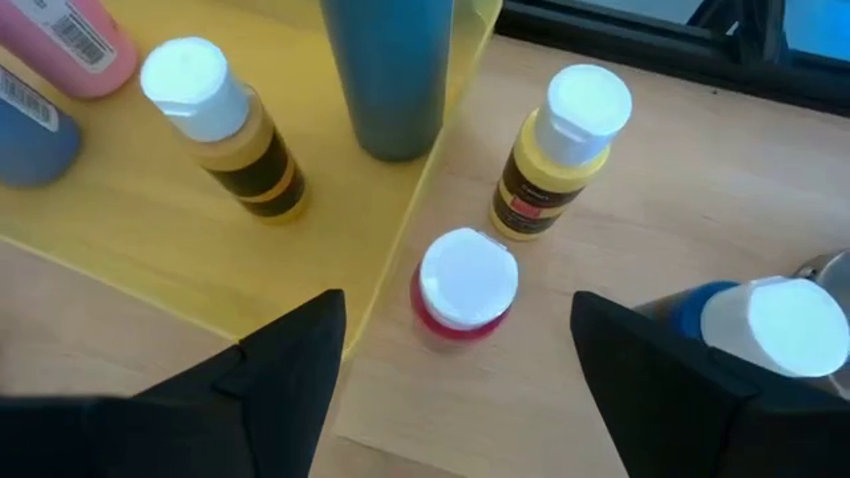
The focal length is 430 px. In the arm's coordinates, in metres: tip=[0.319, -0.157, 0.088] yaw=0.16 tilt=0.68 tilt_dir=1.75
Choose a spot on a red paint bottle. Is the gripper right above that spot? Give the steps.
Red paint bottle: at (465, 282)
Where the gripper would land: (462, 313)
Error right in the image ≈ 0.001 m
Error up in the image ≈ 0.009 m
Image right, in the arm's axes = (cos(yaw), sin(yaw)) = (cos(0.16), sin(0.16)) = (0.987, 0.159)
Image up, in the arm's axes = (-sin(yaw), cos(yaw)) = (-0.159, 0.987)
Move = error right × image right + error up × image up = 0.001 × (0.987, 0.159) + 0.009 × (-0.159, 0.987) = (0.000, 0.009) m
Target = tip + move = (0.319, -0.157) + (0.000, 0.009) = (0.319, -0.148) m
Distance to move = √(0.000² + 0.009²) = 0.009 m
Lined up (within 0.02 m)? 0.009 < 0.02, so yes
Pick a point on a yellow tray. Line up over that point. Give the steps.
Yellow tray: at (161, 252)
Where the gripper would land: (462, 313)
Error right in the image ≈ -0.148 m
Error up in the image ≈ 0.045 m
Image right, in the arm's axes = (cos(yaw), sin(yaw)) = (cos(0.16), sin(0.16)) = (0.987, 0.159)
Image up, in the arm's axes = (-sin(yaw), cos(yaw)) = (-0.159, 0.987)
Move = error right × image right + error up × image up = -0.148 × (0.987, 0.159) + 0.045 × (-0.159, 0.987) = (-0.153, 0.021) m
Target = tip + move = (0.319, -0.157) + (-0.153, 0.021) = (0.166, -0.136) m
Distance to move = √((-0.153)² + 0.021²) = 0.154 m
Lined up already (within 0.02 m)? 0.154 ≥ 0.02, so no
